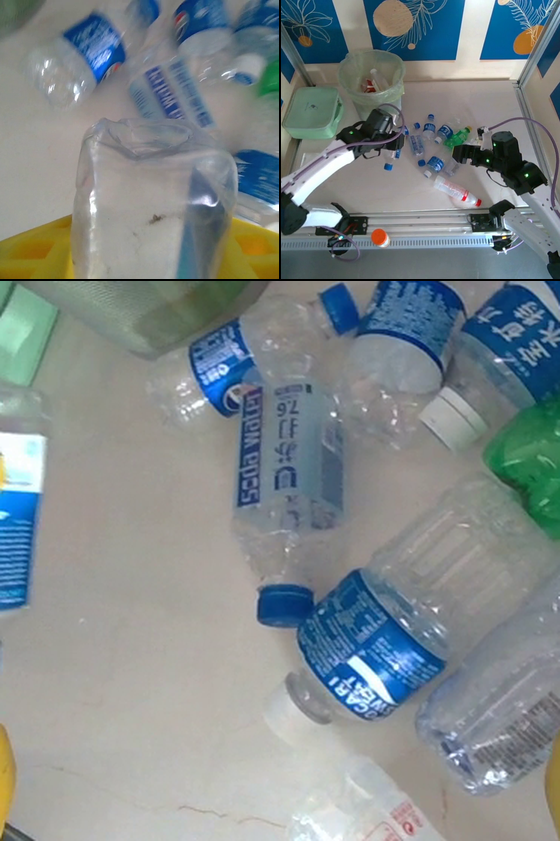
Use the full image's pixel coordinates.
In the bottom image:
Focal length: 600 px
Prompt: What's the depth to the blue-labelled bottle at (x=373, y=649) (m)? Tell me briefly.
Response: The blue-labelled bottle at (x=373, y=649) lies at roughly 0.269 m from the camera.

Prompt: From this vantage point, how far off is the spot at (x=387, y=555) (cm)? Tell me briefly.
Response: The spot at (x=387, y=555) has a depth from the camera of 28.2 cm.

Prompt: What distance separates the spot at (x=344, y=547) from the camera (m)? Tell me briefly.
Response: The z-distance from the camera to the spot at (x=344, y=547) is 0.358 m.

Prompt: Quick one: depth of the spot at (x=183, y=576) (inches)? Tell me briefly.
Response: From the lens, the spot at (x=183, y=576) is about 16.8 in away.

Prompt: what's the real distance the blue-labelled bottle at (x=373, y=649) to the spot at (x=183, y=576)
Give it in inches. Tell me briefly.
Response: As the crow flies, the blue-labelled bottle at (x=373, y=649) to the spot at (x=183, y=576) is 7.7 in.

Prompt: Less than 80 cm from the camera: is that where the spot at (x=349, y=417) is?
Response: Yes

